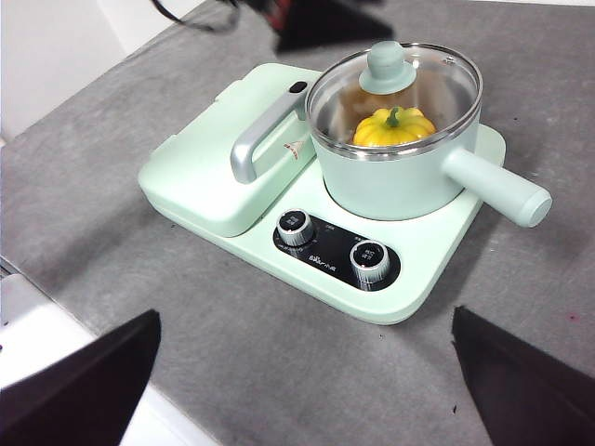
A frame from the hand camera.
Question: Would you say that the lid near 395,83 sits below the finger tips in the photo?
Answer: no

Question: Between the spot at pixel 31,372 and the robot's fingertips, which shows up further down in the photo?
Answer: the spot at pixel 31,372

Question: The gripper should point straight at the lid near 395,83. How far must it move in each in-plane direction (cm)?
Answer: right: 7.7 and up: 5.3

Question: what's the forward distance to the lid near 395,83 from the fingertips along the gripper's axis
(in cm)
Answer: 27.4

